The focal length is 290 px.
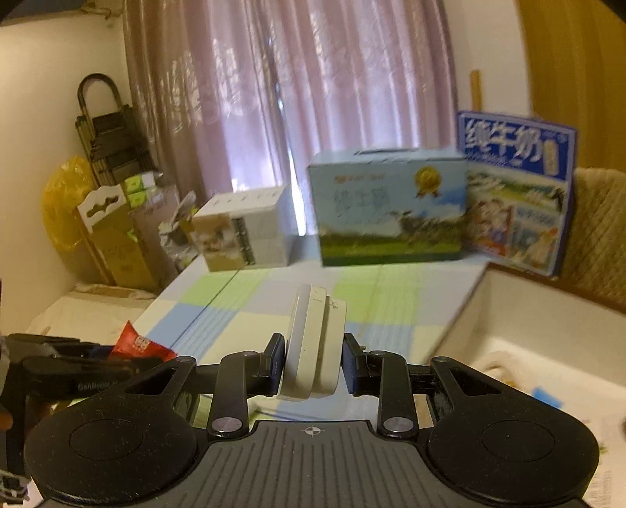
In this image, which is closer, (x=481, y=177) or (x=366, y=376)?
(x=366, y=376)

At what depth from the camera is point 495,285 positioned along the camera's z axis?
316mm

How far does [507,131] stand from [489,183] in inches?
4.21

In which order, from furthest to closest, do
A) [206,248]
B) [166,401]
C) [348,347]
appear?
[206,248]
[348,347]
[166,401]

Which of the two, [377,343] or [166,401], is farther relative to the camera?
[377,343]

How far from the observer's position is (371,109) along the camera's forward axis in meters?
1.23

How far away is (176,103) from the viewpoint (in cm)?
140.7

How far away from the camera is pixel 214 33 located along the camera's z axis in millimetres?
1124

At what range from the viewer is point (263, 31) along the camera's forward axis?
108.7 centimetres

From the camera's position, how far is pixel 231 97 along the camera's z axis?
1331 mm

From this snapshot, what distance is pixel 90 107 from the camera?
3.981 feet

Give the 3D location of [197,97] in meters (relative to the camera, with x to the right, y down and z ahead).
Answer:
(-0.652, -0.988, 1.362)

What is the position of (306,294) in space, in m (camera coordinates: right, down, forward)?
(-0.003, 0.011, 0.138)

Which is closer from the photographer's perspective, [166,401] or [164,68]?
[166,401]

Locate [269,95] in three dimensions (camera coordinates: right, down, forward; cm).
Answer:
(-21.3, -87.4, 126.8)

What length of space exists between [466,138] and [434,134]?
2.836 ft

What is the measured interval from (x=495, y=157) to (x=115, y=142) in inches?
77.14

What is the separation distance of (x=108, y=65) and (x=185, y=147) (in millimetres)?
932

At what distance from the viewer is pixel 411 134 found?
1.22m

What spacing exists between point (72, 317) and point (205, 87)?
139.4 cm

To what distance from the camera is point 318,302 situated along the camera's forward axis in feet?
0.44

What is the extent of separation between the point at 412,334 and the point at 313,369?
0.31 meters

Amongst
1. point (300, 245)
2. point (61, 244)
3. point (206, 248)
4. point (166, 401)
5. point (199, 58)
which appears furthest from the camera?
point (199, 58)
